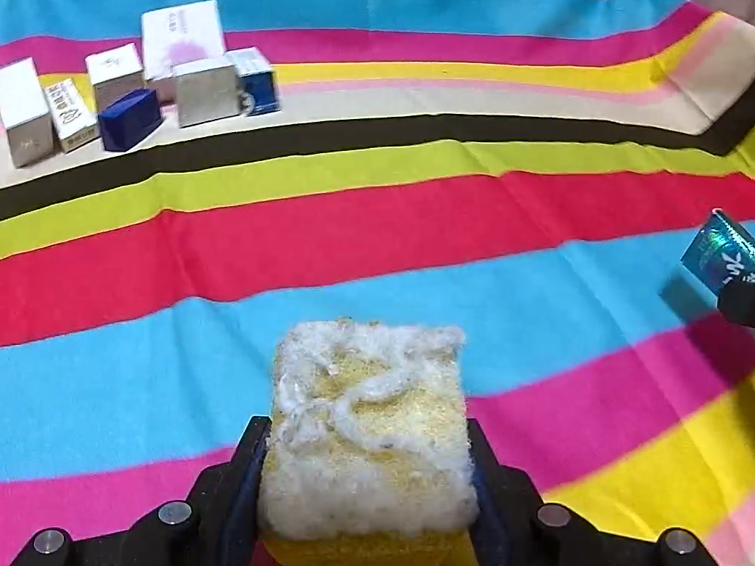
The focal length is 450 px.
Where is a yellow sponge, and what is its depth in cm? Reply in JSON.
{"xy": [366, 434], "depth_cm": 9.9}
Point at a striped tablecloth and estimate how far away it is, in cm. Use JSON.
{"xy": [80, 390], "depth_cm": 14.1}
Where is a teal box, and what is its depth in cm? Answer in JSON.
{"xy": [733, 263], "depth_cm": 14.9}
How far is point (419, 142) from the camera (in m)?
0.27
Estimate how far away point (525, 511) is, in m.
0.08
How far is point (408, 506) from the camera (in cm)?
8.9
